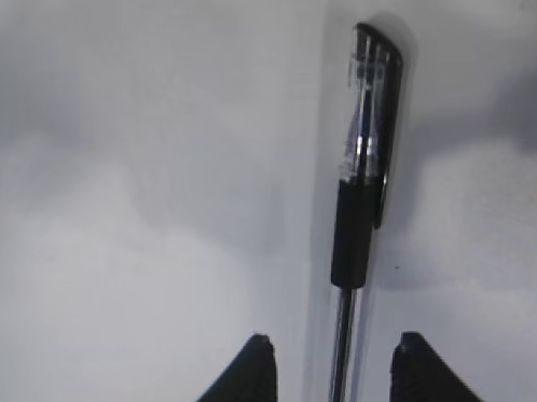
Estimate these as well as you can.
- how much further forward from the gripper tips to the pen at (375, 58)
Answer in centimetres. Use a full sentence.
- The axial distance from the jaws to the pen at (375, 58) is 3.6 centimetres.
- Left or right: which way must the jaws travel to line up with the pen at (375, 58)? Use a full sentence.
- Compared with the jaws, the pen at (375, 58) is off to the right.
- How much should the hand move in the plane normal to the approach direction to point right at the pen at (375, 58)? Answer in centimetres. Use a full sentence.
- The sideways and vertical offset from the gripper's axis to the pen at (375, 58) is 1.2 centimetres to the right and 6.0 centimetres up.
